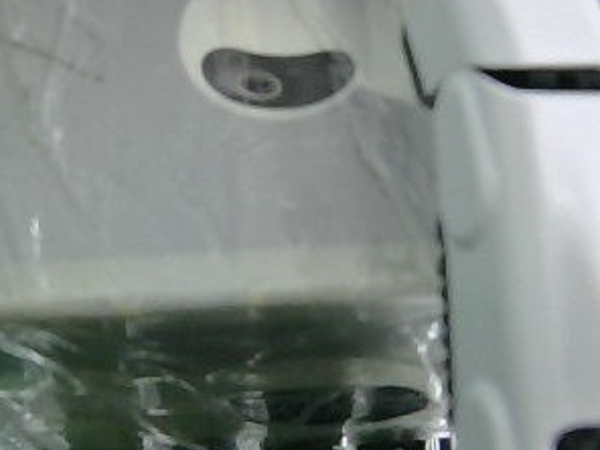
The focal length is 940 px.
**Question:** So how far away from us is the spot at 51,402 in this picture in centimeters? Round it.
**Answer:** 12 centimeters

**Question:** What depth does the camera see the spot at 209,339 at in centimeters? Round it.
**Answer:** 10 centimeters

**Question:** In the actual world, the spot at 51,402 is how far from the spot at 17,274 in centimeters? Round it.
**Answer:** 3 centimeters

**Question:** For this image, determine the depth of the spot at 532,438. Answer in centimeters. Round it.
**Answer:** 7 centimeters

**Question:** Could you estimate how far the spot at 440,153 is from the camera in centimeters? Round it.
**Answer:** 9 centimeters

